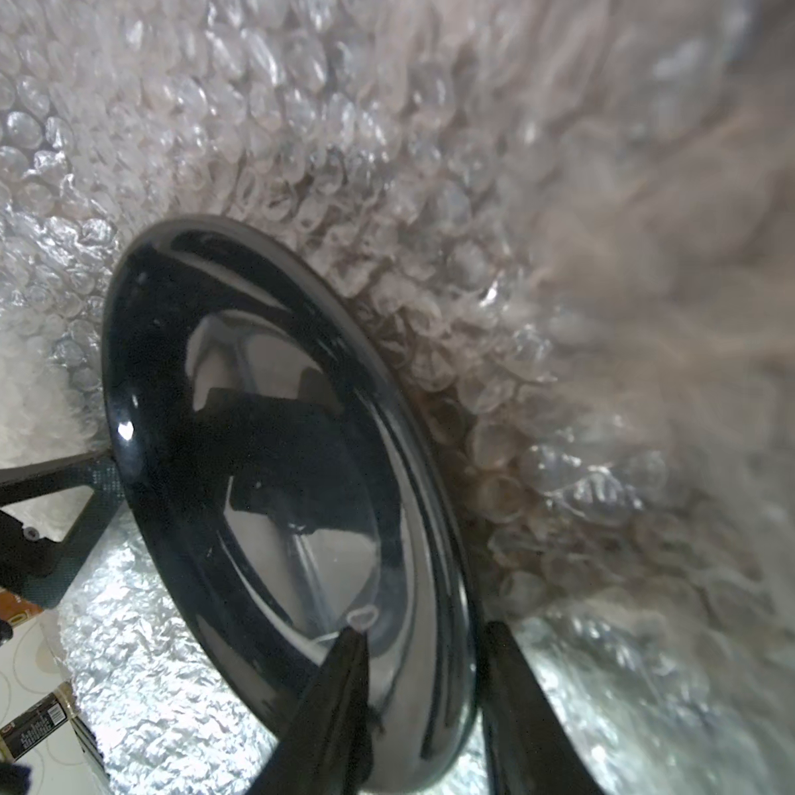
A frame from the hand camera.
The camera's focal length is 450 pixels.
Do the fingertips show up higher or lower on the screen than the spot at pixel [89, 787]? In the 2D image, the fingertips appear higher than the spot at pixel [89, 787].
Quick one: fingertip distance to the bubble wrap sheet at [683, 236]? That's about 8.6 cm.
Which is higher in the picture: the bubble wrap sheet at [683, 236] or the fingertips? The bubble wrap sheet at [683, 236] is higher in the picture.
